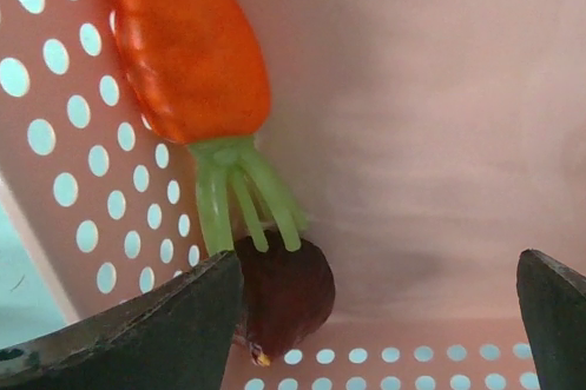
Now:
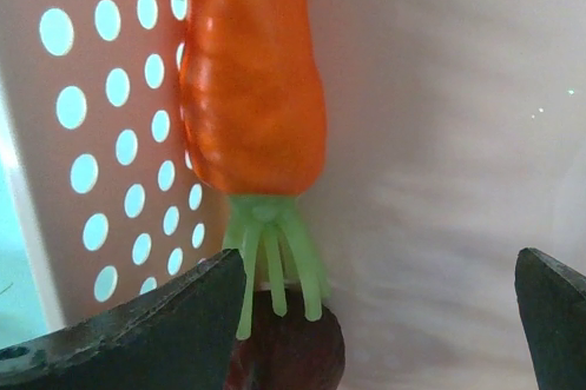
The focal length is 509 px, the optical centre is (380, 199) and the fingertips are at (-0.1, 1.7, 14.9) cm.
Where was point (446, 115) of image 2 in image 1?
[378, 34]
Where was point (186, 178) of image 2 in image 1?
[148, 138]
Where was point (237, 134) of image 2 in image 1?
[178, 83]
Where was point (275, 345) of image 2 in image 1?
[262, 278]
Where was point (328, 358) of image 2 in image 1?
[316, 284]
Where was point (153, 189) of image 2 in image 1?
[116, 149]
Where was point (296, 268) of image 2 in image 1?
[268, 205]
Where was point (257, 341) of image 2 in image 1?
[245, 277]
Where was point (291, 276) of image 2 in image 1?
[266, 216]
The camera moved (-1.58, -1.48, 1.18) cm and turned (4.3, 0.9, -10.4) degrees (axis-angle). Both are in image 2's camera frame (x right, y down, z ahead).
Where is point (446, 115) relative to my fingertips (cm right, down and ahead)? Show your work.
Same point in image 1: (378, 34)
Lens distortion: small
Without the rotation = (378, 34) rotated by (-4.3, -0.9, 10.4) degrees = (396, 77)
Parallax in x = 396 - 446 = -50 px
Pixels from centre = 396 - 380 = 16 px
Depth = (focal length * move right - pixels from centre * move ahead) / parallax = (509 * (-1.58) - 16 * 1.18) / (-50) = (-804.22 - 18.88) / (-50) = -823.1 / (-50) = 16.5 cm
Right of the camera = (x - centre x) * depth / focal length = (446 - 380) * 16.5 / 509 = 2.1 cm
Down from the camera = (y - centre y) * depth / focal length = (115 - 199) * 16.5 / 509 = -2.7 cm
Offset = (right, down, depth) - fingertips = (2.1, -2.7, 16.5) - (-0.1, 1.7, 14.9) = (2.2, -4.4, 1.6) cm
If I closed now, would that point be between the fingertips? no
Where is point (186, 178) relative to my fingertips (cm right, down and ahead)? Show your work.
Same point in image 1: (148, 138)
Lens distortion: small
Without the rotation = (148, 138) rotated by (-4.3, -0.9, 10.4) degrees = (152, 135)
Parallax in y = 135 - 178 = -43 px
Pixels from centre = 135 - 199 = -64 px
Depth = (focal length * move down - pixels from centre * move ahead) / parallax = (509 * (-1.48) - (-64) * 1.18) / (-43) = (-753.32 - (-75.52)) / (-43) = -677.8 / (-43) = 15.8 cm
Right of the camera = (x - centre x) * depth / focal length = (186 - 380) * 15.8 / 509 = -6.0 cm
Down from the camera = (y - centre y) * depth / focal length = (178 - 199) * 15.8 / 509 = -0.7 cm
Offset = (right, down, depth) - fingertips = (-6.0, -0.7, 15.8) - (-0.1, 1.7, 14.9) = (-5.9, -2.4, 0.9) cm
If I closed now, would that point be between the fingertips? no
